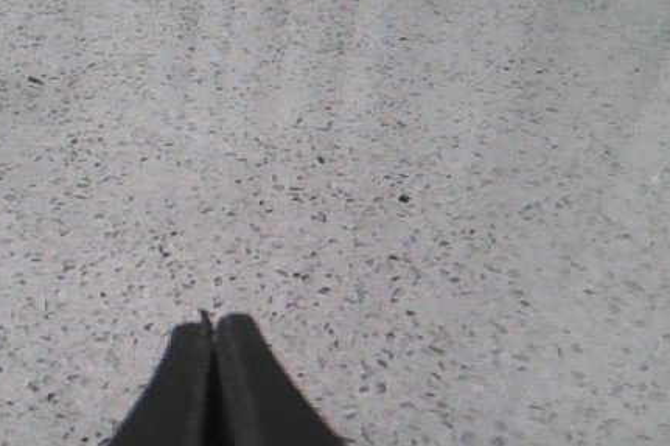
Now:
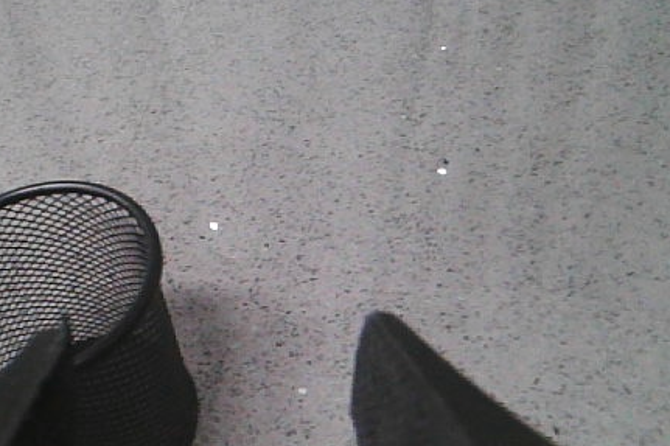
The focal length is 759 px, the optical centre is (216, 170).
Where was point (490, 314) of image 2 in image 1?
[249, 71]
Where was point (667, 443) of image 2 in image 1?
[445, 165]
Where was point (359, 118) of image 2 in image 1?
out of view
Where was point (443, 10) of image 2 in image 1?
out of view
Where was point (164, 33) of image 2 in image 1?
out of view
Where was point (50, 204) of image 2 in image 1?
out of view
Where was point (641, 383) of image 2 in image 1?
[415, 119]
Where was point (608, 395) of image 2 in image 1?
[379, 129]
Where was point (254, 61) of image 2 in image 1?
out of view
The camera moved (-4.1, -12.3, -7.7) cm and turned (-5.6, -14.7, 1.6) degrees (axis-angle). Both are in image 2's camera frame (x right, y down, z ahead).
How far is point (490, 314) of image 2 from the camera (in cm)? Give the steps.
Match in image 1: (249, 71)
Lens distortion: small
With the camera's turn undone = (249, 71) rotated by (5.6, 14.7, -1.6) degrees = (449, -16)
Parallax in y = -16 - 314 = -330 px
Pixels from centre = -16 - 170 = -186 px
Depth = (focal length * move down - pixels from centre * move ahead) / parallax = (759 * (-12.3) - (-186) * (-7.7)) / (-330) = (-9335.7 - 1432.2) / (-330) = -10767.9 / (-330) = 32.6 cm
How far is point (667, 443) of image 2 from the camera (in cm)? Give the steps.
Match in image 1: (445, 165)
Lens distortion: small
With the camera's turn undone = (445, 165) rotated by (5.6, 14.7, -1.6) degrees = (682, 75)
Parallax in y = 75 - 443 = -368 px
Pixels from centre = 75 - 170 = -95 px
Depth = (focal length * move down - pixels from centre * move ahead) / parallax = (759 * (-12.3) - (-95) * (-7.7)) / (-368) = (-9335.7 - 731.5) / (-368) = -10067.2 / (-368) = 27.4 cm
